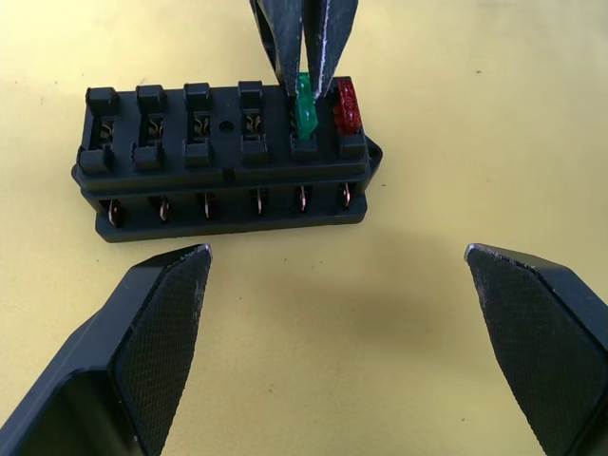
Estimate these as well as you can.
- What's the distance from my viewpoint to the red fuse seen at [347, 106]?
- About 12.2 cm.
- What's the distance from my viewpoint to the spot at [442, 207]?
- About 14.4 cm.
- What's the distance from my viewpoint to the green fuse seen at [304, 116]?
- About 11.5 cm.
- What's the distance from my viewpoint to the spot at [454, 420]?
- About 10.9 cm.
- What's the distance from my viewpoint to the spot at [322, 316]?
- About 12.6 cm.
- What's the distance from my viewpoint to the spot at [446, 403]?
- About 11.1 cm.
